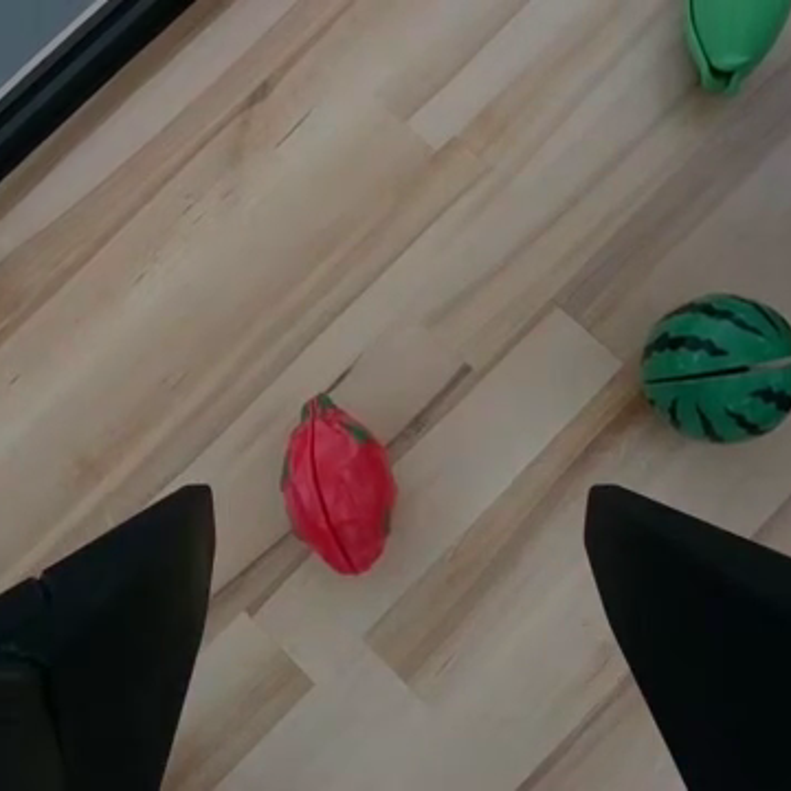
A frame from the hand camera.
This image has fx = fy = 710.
Q1. Work out how far the gripper fingertips are from the striped green ball at 723,368. Use mm. Roughly is fine. Say it as you would aloud.
A1. Two hundred twenty-two millimetres

